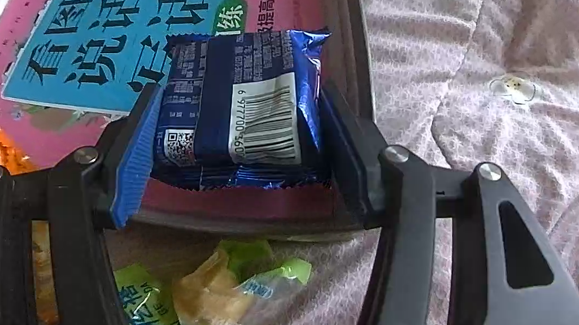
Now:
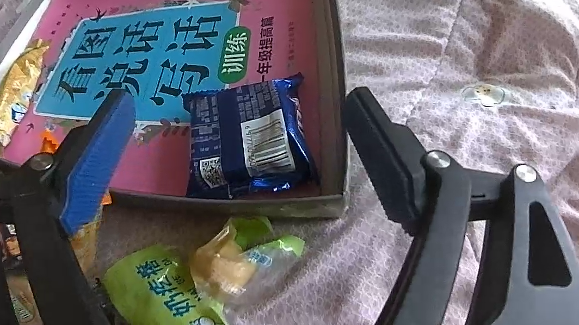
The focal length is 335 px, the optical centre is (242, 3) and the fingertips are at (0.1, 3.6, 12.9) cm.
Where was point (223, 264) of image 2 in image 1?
[213, 299]
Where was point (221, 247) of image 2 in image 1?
[211, 277]
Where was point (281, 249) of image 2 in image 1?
[283, 278]
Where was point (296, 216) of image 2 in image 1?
[302, 240]
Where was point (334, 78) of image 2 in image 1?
[349, 62]
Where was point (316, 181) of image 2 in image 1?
[329, 190]
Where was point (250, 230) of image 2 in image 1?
[246, 253]
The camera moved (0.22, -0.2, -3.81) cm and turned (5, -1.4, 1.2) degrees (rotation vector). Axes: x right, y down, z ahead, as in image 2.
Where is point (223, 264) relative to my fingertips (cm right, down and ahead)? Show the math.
Same point in image 1: (213, 299)
Lens distortion: too large to triangulate
Depth ≈ 11.1 cm
Right of the camera ≈ -0.8 cm
Down from the camera ≈ 11.2 cm
Offset = (right, down, depth) - fingertips = (-0.8, 11.2, 11.1) - (0.1, 3.6, 12.9) = (-0.9, 7.6, -1.8) cm
Would closing now pinch that exact spot? no
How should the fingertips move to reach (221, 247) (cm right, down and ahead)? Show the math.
Same point in image 1: (211, 277)
Lens distortion: too large to triangulate
Depth ≈ 11.9 cm
Right of the camera ≈ -0.9 cm
Down from the camera ≈ 10.8 cm
Offset = (right, down, depth) - fingertips = (-0.9, 10.8, 11.9) - (0.1, 3.6, 12.9) = (-1.0, 7.2, -1.0) cm
Would closing now pinch that exact spot? no
